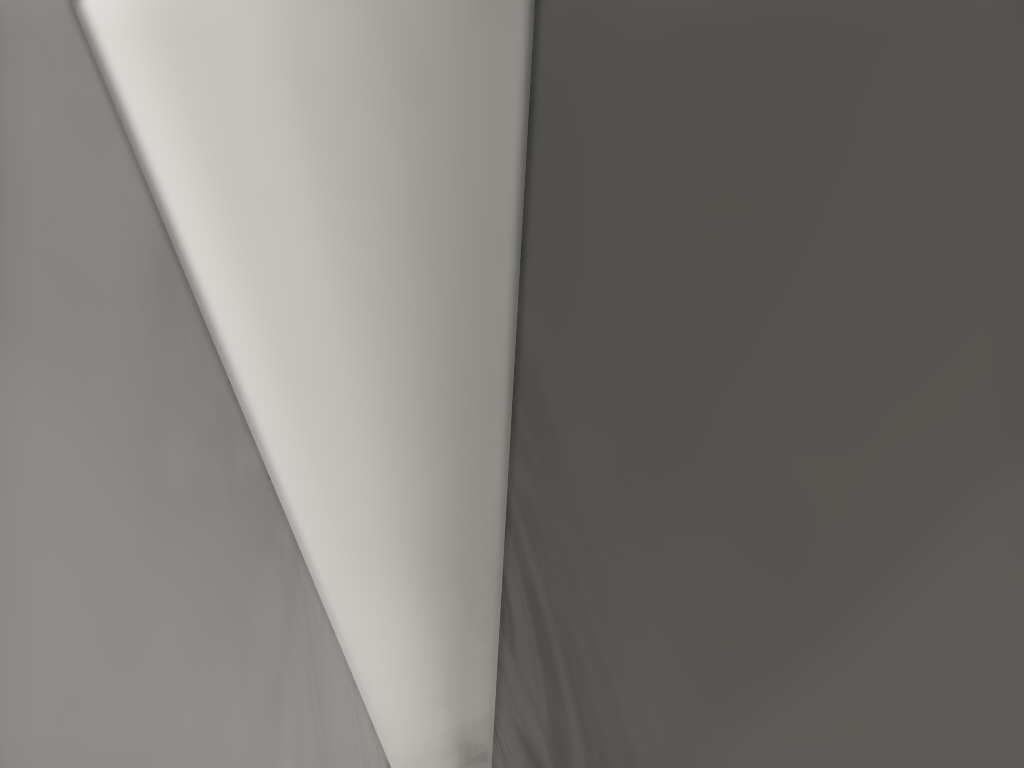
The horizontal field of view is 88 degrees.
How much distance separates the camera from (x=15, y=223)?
0.10 metres

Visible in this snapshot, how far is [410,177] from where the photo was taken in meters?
0.24

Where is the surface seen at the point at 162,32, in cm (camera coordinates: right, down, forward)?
(-11.8, -11.8, 17.9)

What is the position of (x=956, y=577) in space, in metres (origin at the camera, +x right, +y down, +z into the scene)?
(0.093, 0.040, 0.111)

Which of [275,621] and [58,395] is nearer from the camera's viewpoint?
[58,395]

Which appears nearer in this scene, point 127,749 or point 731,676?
point 127,749

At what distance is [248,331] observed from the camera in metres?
0.26

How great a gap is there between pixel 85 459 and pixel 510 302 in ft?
0.75

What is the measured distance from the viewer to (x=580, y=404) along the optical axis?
10.39 inches

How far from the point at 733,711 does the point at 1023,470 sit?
15.0cm

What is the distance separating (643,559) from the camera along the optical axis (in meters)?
0.24

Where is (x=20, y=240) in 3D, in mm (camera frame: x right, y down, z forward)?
(-93, -27, 101)

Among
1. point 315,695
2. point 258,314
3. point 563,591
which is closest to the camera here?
point 258,314

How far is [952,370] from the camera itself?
0.10 m

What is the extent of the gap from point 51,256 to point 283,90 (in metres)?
0.12

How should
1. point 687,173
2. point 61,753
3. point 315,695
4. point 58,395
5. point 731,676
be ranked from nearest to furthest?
point 61,753, point 58,395, point 687,173, point 731,676, point 315,695

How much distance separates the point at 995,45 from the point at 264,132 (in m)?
0.22

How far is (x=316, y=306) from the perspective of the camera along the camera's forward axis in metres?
0.26

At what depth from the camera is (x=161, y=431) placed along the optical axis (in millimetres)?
153

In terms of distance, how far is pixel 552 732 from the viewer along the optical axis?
0.48 meters

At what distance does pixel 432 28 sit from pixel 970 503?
8.98 inches

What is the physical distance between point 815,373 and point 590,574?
0.679ft
